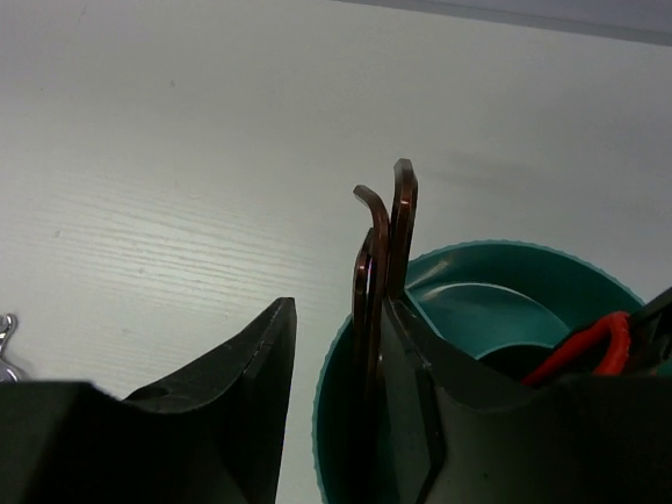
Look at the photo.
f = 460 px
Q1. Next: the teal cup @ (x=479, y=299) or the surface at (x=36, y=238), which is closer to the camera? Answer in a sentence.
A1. When the teal cup @ (x=479, y=299) and the surface at (x=36, y=238) are compared by distance to the camera, the closer is the teal cup @ (x=479, y=299).

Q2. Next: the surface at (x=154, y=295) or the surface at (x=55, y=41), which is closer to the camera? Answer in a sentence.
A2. When the surface at (x=154, y=295) and the surface at (x=55, y=41) are compared by distance to the camera, the closer is the surface at (x=154, y=295).

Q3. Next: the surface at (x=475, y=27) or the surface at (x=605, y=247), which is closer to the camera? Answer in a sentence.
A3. When the surface at (x=475, y=27) and the surface at (x=605, y=247) are compared by distance to the camera, the closer is the surface at (x=605, y=247).

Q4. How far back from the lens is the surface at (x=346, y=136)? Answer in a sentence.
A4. The surface at (x=346, y=136) sits 30.8 centimetres from the camera.

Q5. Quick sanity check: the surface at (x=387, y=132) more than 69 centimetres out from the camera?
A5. no

